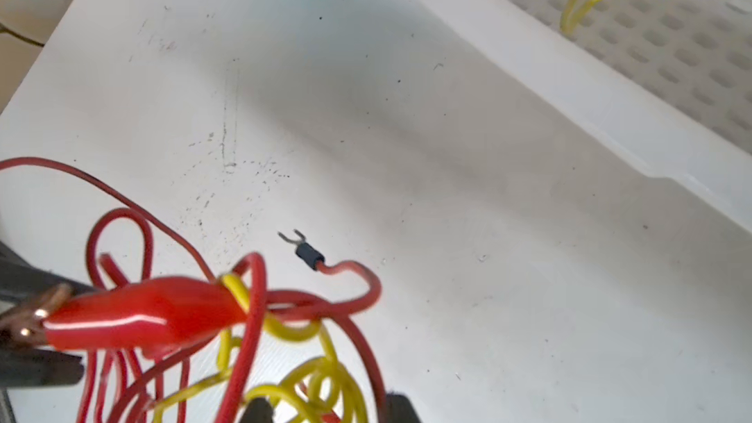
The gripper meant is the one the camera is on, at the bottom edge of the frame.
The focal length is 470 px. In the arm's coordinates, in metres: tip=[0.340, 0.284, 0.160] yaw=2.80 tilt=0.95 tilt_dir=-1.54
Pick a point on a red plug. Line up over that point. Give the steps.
Red plug: pixel (159, 314)
Spot straight below the gripper: (470, 387)
Offset right in the picture ≈ -0.021 m
Offset up in the picture ≈ 0.019 m
Picture right, in the arm's axes = (cos(yaw), sin(yaw)) = (cos(2.80), sin(2.80)) = (-0.942, 0.335)
Picture up, in the arm's axes = (-sin(yaw), cos(yaw)) = (-0.335, -0.942)
Move = offset right × picture right + offset up × picture up = -0.021 × (-0.942, 0.335) + 0.019 × (-0.335, -0.942) = (0.013, -0.025) m
Goal = tip + move = (0.340, 0.284) + (0.013, -0.025) = (0.353, 0.259) m
Distance to move = √(0.013² + (-0.025)²) = 0.028 m
Lined up to begin with (within 0.02 m)? 0.028 ≥ 0.02, so no
